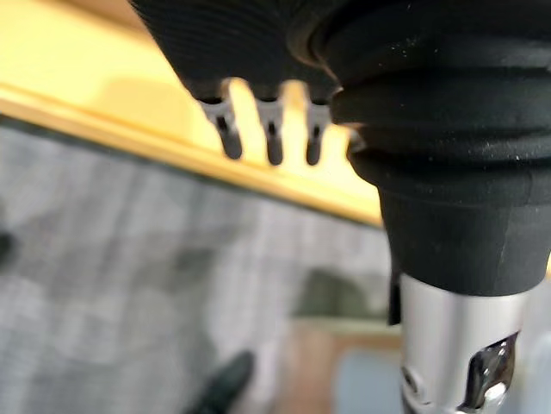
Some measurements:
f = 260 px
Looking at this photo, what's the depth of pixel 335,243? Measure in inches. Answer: 26.2 in
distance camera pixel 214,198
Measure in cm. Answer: 54.9 cm
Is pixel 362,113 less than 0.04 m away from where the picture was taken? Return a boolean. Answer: false
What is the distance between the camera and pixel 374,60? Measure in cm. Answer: 5.7 cm
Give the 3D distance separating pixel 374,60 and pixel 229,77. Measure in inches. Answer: 2.3 in
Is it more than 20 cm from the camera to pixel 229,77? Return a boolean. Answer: false
